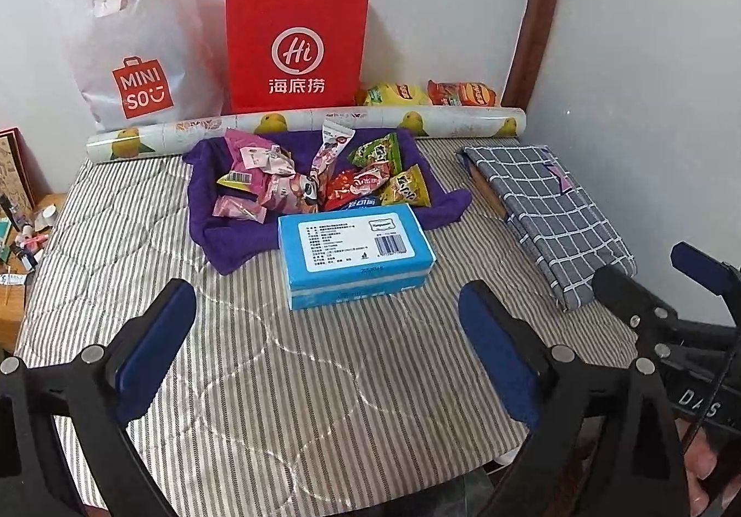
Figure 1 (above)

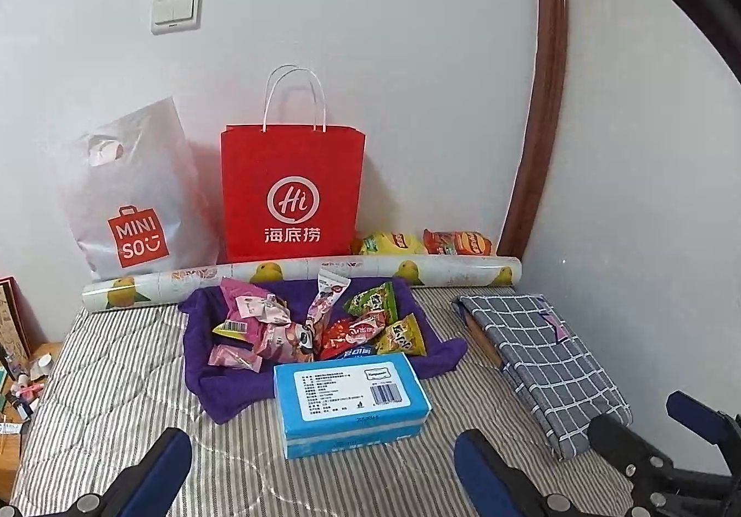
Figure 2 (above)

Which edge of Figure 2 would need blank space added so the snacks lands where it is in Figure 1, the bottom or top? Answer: Bottom.
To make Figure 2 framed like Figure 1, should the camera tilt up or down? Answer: Down.
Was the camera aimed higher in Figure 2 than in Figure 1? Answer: Yes.
